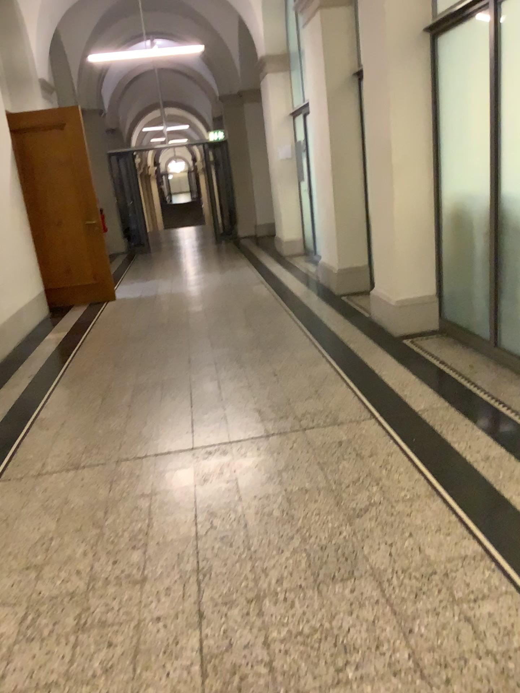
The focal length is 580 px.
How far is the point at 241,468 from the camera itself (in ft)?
9.26

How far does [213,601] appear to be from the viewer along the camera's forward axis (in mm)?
1948

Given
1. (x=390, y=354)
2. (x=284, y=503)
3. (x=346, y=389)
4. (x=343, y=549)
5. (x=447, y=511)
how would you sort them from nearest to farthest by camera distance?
(x=343, y=549) < (x=447, y=511) < (x=284, y=503) < (x=346, y=389) < (x=390, y=354)

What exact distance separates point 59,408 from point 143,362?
3.02ft

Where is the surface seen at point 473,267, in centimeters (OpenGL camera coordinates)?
(143, 51, -385)

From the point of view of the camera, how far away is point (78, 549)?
2.31m

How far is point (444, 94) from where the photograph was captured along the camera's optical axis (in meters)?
4.14

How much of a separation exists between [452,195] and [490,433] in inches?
78.0

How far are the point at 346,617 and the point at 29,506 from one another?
162cm

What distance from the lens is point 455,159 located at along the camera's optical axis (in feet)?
13.3

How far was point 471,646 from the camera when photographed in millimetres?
1653

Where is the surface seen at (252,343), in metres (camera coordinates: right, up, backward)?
(-0.08, 0.01, -4.78)

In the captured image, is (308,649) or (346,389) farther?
(346,389)

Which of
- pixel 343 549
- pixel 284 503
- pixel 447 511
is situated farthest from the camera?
pixel 284 503

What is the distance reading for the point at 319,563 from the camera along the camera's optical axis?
2078mm

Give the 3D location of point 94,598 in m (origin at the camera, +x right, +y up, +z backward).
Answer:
(-0.59, -0.89, -2.03)

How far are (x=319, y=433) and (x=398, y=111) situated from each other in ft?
8.23

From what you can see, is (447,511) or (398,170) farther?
(398,170)

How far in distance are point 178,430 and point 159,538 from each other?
1060mm

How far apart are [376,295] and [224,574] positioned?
3.16m

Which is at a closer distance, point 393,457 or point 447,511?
point 447,511

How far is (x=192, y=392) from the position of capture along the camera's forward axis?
392 centimetres

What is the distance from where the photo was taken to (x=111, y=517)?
8.28ft
